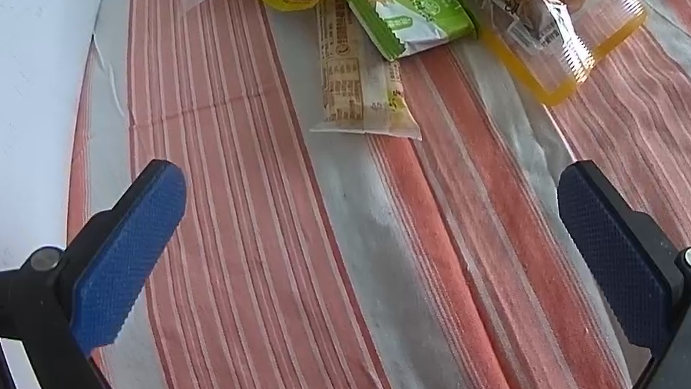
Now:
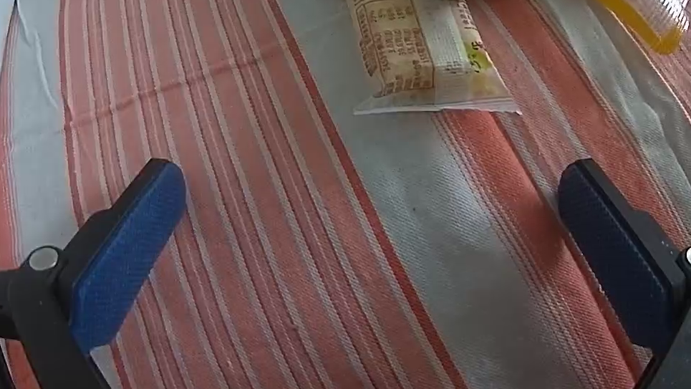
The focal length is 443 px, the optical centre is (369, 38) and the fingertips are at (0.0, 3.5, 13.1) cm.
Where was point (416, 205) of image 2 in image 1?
[346, 193]
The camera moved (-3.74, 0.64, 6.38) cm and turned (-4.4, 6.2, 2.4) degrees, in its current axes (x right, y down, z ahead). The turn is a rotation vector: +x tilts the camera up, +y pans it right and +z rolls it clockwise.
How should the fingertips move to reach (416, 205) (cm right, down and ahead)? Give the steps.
Same point in image 1: (346, 193)
Lens distortion: small
With the camera's turn undone = (346, 193) rotated by (4.4, -6.2, -2.4) degrees = (304, 159)
Parallax in x = 304 - 416 = -112 px
Pixels from centre = 304 - 369 = -65 px
Depth = (focal length × move right - pixels from centre × move ahead) / parallax = (443 × (-3.74) - (-65) × 6.38) / (-112) = (-1656.82 - (-414.7)) / (-112) = -1242.12 / (-112) = 11.1 cm
Right of the camera ≈ 1.3 cm
Down from the camera ≈ 4.4 cm
Offset = (right, down, depth) - fingertips = (1.3, 4.4, 11.1) - (0.0, 3.5, 13.1) = (1.3, 0.9, -2.0) cm
Between the fingers? yes
